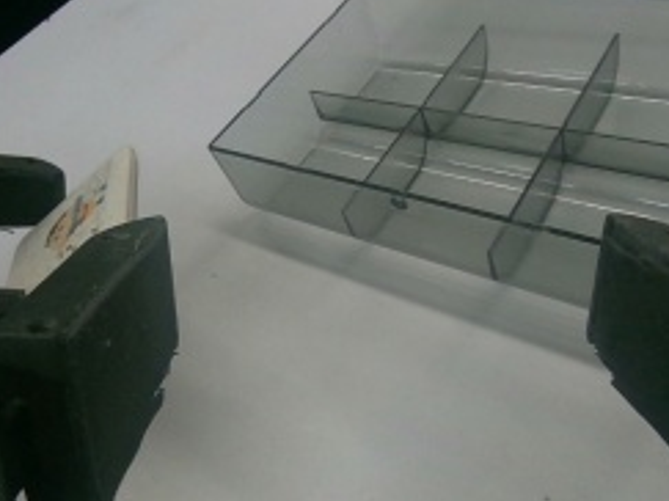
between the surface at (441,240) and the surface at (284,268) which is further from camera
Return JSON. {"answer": "surface at (284,268)"}
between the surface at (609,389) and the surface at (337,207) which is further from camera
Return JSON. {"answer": "surface at (337,207)"}
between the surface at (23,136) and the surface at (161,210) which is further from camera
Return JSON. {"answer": "surface at (23,136)"}
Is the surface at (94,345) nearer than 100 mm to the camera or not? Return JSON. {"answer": true}
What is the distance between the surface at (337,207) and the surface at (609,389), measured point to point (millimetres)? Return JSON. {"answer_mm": 108}
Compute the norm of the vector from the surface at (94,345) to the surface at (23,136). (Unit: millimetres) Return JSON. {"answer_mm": 387}
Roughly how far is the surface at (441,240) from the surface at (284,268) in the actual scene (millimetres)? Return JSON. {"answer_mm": 75}
